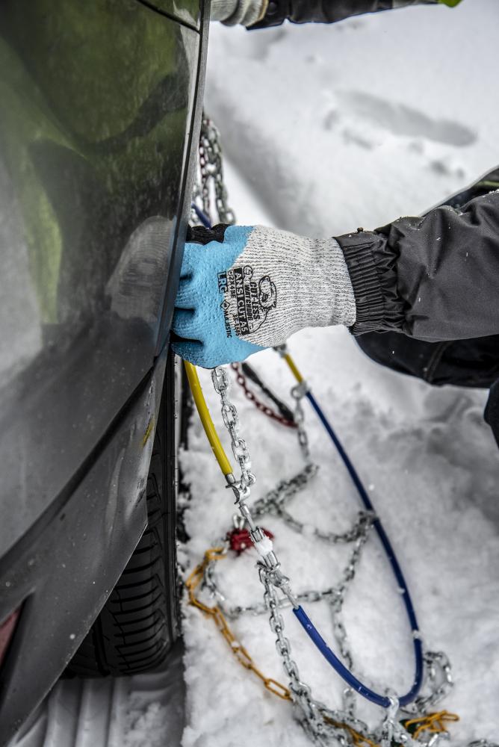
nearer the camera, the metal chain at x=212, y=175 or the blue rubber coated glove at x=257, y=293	The blue rubber coated glove
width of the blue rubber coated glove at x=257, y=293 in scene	0.116 m
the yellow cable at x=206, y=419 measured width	0.009 m
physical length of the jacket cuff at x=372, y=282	0.103 m
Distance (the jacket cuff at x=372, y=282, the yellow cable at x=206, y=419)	0.212 m
